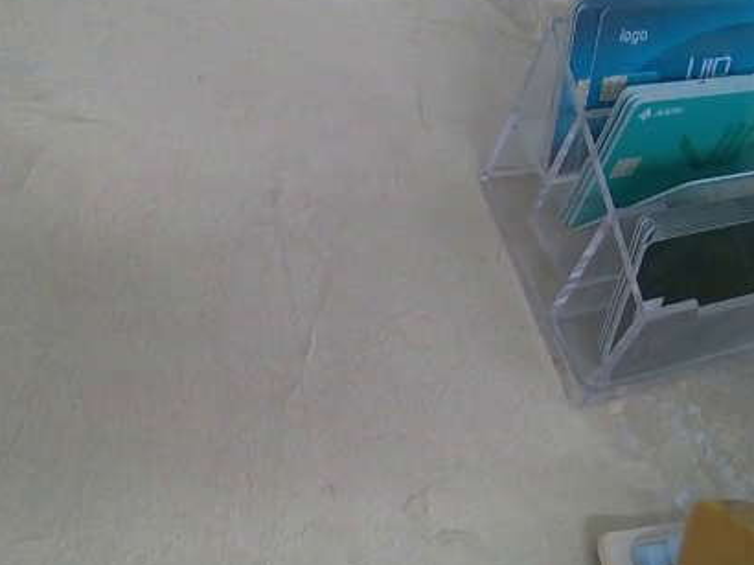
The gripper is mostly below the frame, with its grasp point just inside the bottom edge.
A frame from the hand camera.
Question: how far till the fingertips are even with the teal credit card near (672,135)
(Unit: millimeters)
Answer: The remaining forward travel before the fingers are even with the teal credit card near (672,135) is 167 mm.

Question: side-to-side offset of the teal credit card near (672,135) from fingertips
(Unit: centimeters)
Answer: The lateral shift required before the jaws line up with the teal credit card near (672,135) is 11.9 cm right.

